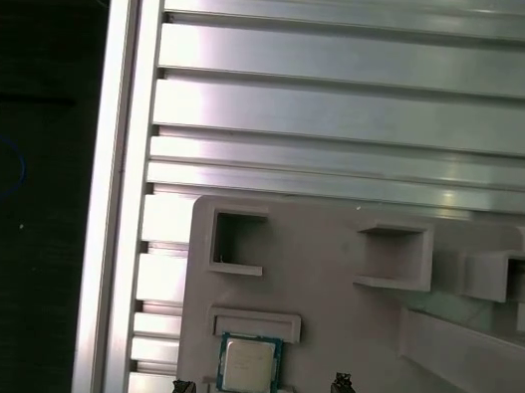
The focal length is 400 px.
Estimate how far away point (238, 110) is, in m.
0.268
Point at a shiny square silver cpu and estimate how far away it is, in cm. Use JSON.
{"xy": [249, 366], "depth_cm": 24.0}
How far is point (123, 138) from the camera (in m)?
0.272
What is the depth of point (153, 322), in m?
0.264
